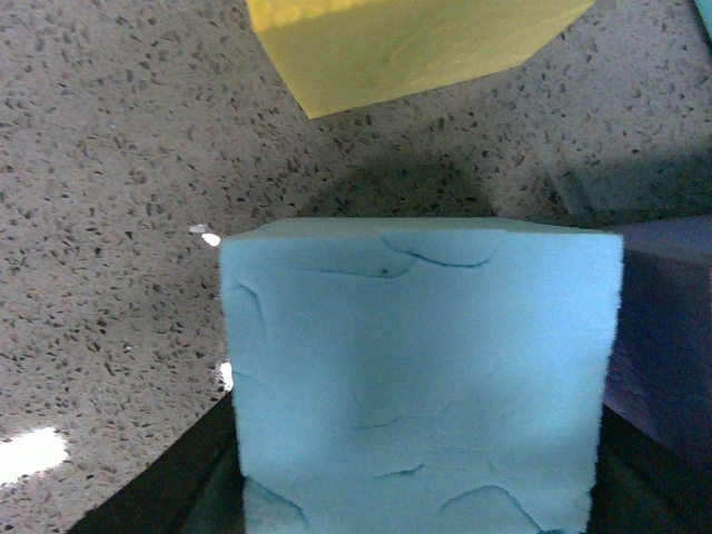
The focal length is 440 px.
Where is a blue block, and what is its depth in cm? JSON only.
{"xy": [418, 358], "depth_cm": 6.6}
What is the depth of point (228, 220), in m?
0.123
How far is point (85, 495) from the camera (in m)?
0.135
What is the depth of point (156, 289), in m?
0.126
